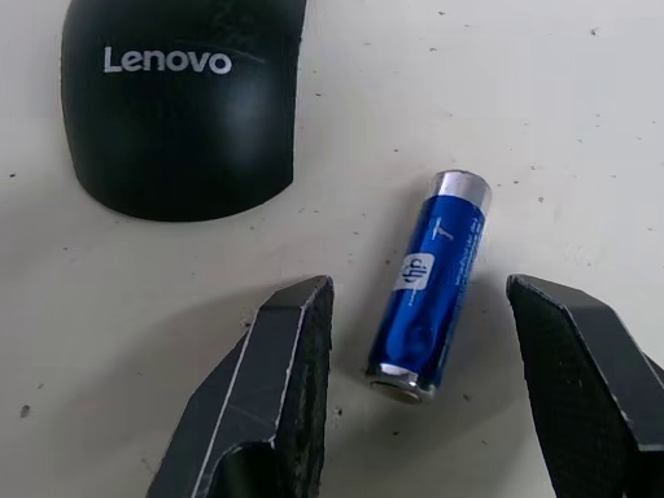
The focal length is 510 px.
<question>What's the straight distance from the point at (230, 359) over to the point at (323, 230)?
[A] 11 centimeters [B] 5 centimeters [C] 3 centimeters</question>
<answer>B</answer>
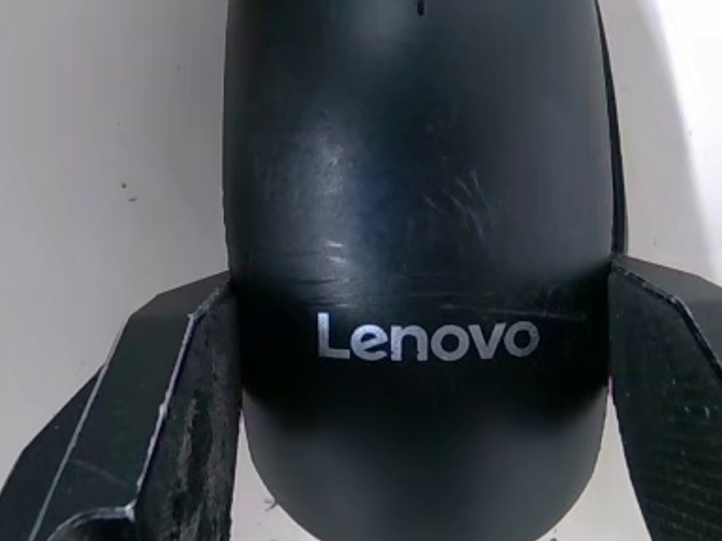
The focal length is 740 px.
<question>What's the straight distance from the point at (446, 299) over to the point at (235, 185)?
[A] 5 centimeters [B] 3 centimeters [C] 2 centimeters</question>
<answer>B</answer>
